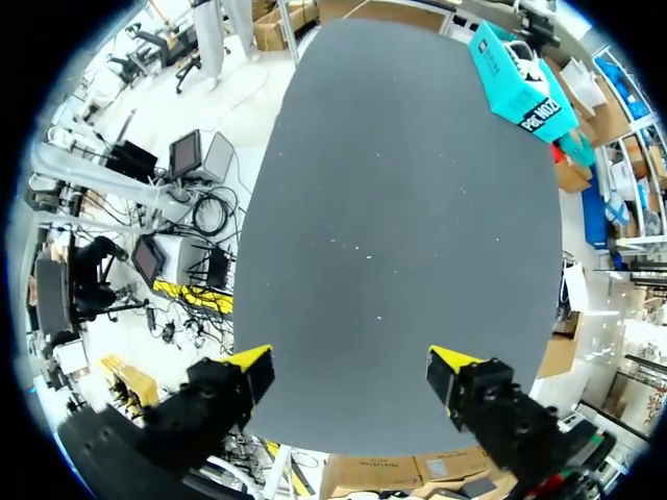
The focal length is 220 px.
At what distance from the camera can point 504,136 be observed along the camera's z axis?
34.0cm

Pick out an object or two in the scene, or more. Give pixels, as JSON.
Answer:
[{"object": "shoebox", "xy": [516, 78]}]

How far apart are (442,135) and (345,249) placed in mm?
293

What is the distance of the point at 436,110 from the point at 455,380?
0.476 metres

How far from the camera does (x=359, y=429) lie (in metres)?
0.339

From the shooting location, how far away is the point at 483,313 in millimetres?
339

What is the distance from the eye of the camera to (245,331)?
1.112 ft

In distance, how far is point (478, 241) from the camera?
0.339 meters

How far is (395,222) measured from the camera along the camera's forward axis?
1.111 ft

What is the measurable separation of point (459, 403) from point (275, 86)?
176.1 centimetres

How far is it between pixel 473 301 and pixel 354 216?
0.254 meters

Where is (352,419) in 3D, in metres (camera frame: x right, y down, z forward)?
(0.009, 0.286, 0.339)

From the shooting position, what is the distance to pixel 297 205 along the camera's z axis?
0.339 metres

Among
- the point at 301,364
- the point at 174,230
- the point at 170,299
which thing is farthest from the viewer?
the point at 170,299

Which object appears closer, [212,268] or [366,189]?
[366,189]

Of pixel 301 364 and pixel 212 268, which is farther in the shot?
pixel 212 268

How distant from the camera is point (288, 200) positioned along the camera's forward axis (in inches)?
13.36

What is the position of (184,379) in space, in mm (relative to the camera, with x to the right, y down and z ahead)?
(-1183, 819, 1102)
